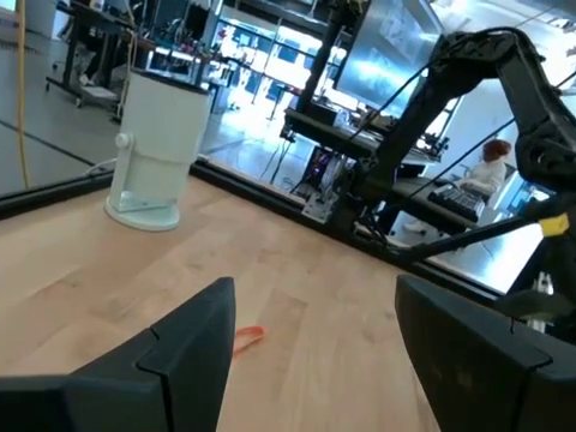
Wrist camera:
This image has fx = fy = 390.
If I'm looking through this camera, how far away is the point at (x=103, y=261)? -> About 425 mm.
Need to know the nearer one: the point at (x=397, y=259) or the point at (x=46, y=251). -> The point at (x=46, y=251).
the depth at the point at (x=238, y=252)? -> About 567 mm.
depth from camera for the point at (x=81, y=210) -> About 503 mm.
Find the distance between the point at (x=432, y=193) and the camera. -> About 1249 mm.
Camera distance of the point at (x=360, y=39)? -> About 1214 mm.
